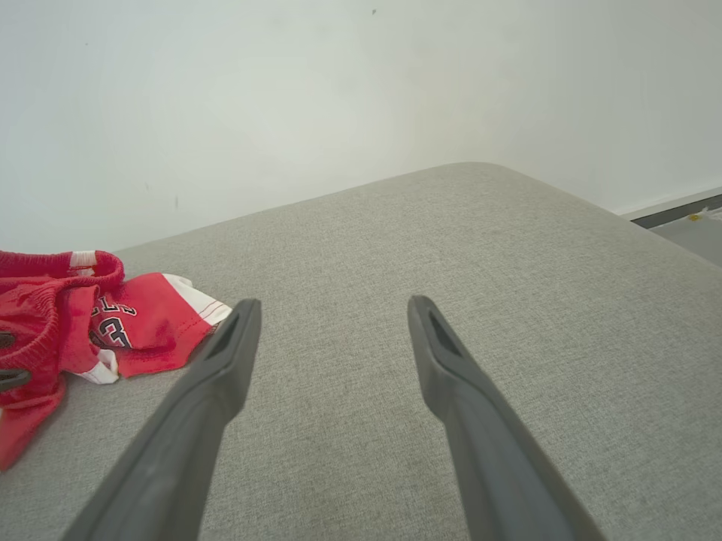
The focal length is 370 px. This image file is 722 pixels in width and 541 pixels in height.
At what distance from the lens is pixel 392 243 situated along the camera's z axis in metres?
0.344

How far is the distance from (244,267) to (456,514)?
0.268 meters

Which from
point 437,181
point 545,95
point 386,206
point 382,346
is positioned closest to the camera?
point 382,346

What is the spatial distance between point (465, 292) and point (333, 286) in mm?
103

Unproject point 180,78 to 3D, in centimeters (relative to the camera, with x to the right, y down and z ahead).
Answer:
(-26.7, -28.4, 55.0)

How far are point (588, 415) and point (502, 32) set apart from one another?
644 mm

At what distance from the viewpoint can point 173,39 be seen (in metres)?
0.528

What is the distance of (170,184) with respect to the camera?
611 millimetres

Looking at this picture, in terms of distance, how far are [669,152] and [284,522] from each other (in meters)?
1.004

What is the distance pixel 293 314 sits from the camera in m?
0.278

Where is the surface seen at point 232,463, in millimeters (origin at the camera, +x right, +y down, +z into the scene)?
(-70, 105, 190)

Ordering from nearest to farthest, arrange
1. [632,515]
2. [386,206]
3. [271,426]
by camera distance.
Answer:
[632,515] → [271,426] → [386,206]

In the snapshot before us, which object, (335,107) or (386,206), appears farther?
(335,107)

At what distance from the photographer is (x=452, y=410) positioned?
7.9 centimetres

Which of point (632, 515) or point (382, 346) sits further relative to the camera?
point (382, 346)

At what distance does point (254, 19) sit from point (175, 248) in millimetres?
361

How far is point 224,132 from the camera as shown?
1.955ft

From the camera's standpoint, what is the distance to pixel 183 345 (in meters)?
0.243

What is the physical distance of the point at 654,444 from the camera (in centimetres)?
17.4

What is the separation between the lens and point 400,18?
584 mm

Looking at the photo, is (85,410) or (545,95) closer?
(85,410)

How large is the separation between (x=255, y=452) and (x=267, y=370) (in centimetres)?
5.5

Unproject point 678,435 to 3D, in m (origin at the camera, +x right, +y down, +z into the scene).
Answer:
(0.158, 0.082, 0.176)
